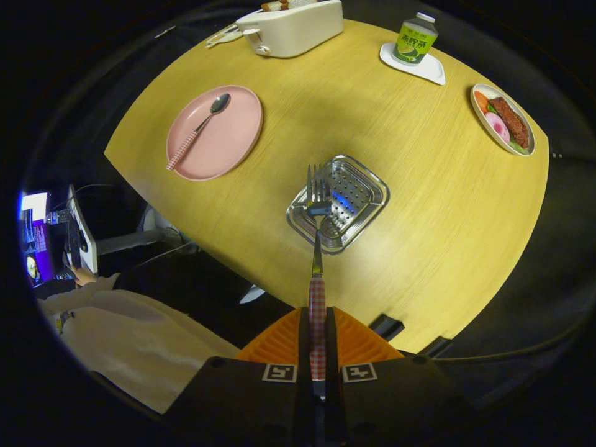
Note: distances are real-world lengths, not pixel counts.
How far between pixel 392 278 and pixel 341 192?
17.3cm

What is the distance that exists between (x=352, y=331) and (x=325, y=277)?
0.205 metres

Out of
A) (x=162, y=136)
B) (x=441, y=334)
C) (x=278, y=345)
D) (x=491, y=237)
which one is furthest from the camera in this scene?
(x=162, y=136)

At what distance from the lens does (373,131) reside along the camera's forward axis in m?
0.267

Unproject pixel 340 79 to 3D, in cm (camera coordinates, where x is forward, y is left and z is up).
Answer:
(26.6, -6.4, 29.3)

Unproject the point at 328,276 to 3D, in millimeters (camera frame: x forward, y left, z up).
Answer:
(303, -46, -94)

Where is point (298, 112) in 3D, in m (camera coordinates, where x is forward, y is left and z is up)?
(0.287, 0.004, 0.208)

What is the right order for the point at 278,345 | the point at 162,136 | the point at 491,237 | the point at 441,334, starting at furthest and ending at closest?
1. the point at 162,136
2. the point at 441,334
3. the point at 491,237
4. the point at 278,345

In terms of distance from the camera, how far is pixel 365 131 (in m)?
0.270

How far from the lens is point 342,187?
0.883ft

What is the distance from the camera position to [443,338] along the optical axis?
272 mm

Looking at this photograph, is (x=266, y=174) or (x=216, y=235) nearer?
(x=266, y=174)

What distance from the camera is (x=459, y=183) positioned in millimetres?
245

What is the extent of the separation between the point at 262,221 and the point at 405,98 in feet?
1.127

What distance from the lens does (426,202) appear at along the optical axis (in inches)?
10.29

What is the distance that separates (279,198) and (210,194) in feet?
0.417

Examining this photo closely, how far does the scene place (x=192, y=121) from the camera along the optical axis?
0.313 metres

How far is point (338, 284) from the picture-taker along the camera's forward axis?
0.988ft

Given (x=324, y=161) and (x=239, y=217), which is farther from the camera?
(x=239, y=217)

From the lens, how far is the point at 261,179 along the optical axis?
310 mm

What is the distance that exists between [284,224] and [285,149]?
0.441 feet

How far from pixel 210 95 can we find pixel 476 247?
576 mm
